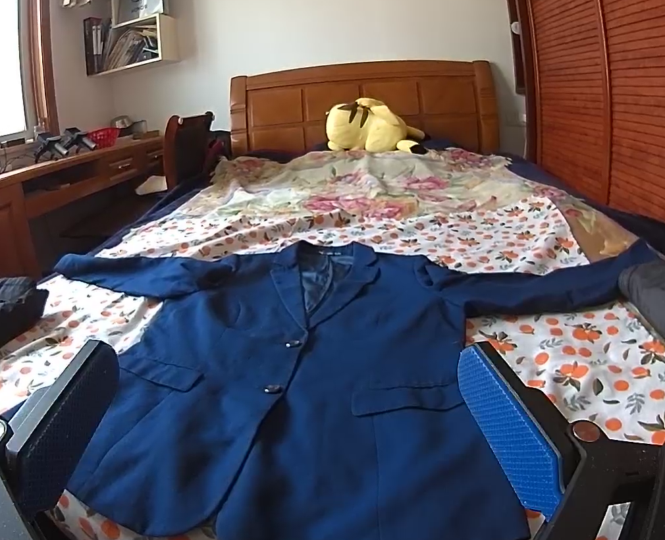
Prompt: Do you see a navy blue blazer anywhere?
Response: Yep.

